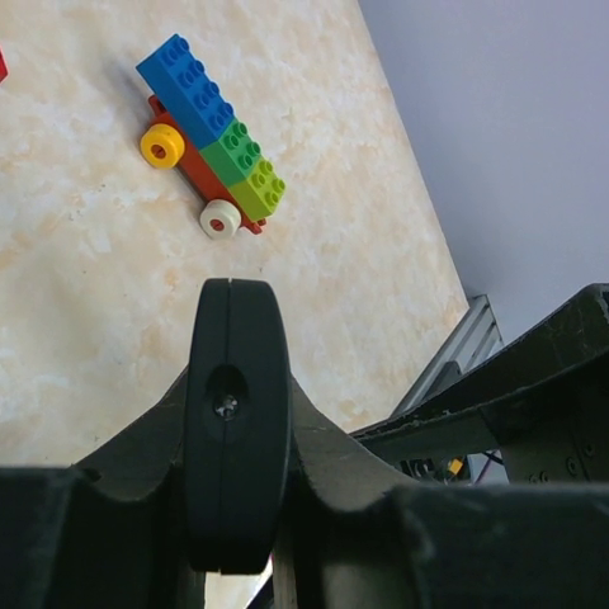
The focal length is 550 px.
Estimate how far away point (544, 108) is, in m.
0.698
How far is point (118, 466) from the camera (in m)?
0.078
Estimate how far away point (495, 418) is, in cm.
19.5
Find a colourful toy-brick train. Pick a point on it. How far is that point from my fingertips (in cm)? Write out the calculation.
Where the fingertips would meet: at (237, 376), depth ≈ 14.9 cm
Colourful toy-brick train: at (196, 138), depth ≈ 35.7 cm
Forward = object depth - fingertip depth = 35.7 - 14.9 = 20.8 cm
Right of the fingertips ≈ -2.7 cm
Down from the fingertips ≈ -12.7 cm
Straight-line distance = √(forward² + right² + down²) = √(20.8² + (-2.7)² + (-12.7)²) = 24.5 cm
